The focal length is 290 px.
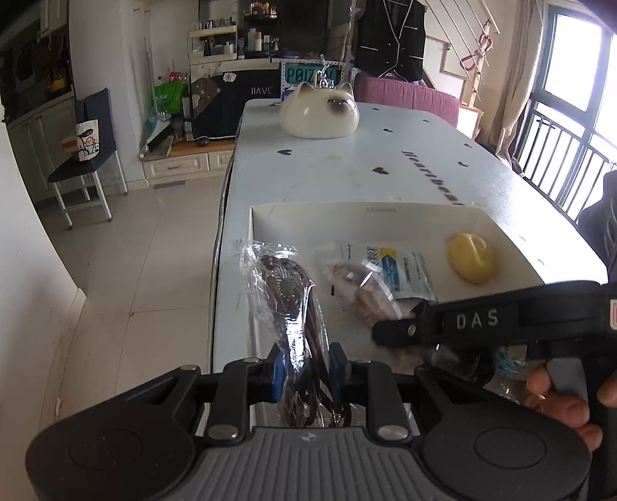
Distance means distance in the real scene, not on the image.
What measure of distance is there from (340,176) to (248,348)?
0.321 meters

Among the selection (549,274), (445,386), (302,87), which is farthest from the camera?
(302,87)

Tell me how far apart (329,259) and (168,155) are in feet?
6.393

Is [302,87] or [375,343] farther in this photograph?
[302,87]

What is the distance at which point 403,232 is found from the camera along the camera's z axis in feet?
1.008

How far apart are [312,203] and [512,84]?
122.31 inches

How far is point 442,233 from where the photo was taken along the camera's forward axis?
31.5 centimetres

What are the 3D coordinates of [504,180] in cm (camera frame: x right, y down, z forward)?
(46.2, -23.7, 52.9)

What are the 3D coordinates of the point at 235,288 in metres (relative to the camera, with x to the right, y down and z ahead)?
(-0.065, 0.007, 0.255)

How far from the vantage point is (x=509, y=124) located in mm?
1985

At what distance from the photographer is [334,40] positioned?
1.475m

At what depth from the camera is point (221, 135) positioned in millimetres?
1790

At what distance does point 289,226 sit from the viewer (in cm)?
27.9

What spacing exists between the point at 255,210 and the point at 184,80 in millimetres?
2123

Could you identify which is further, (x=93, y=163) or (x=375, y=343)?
(x=93, y=163)

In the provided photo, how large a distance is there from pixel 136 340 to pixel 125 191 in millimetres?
1325

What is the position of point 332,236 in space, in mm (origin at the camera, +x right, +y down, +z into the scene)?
(26, -47, 297)

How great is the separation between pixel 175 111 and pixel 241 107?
532mm

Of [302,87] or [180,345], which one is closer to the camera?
[302,87]

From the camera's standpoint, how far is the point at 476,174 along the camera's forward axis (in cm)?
52.1

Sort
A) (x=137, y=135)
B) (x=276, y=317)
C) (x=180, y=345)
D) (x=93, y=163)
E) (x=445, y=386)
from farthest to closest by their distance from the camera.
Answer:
(x=137, y=135), (x=93, y=163), (x=180, y=345), (x=276, y=317), (x=445, y=386)

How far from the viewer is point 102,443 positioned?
47 mm

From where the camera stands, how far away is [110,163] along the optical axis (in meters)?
1.581
